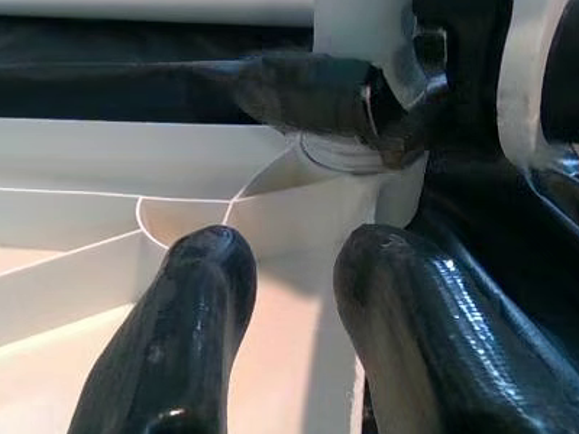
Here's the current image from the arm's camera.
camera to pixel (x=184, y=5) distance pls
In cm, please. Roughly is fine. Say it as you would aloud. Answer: Forty centimetres.
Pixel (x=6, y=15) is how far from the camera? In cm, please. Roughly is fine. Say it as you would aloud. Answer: Forty-seven centimetres.
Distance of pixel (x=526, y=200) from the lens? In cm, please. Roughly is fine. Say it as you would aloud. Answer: Twenty-four centimetres.
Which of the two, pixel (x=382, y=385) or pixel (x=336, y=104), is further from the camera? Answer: Pixel (x=336, y=104).
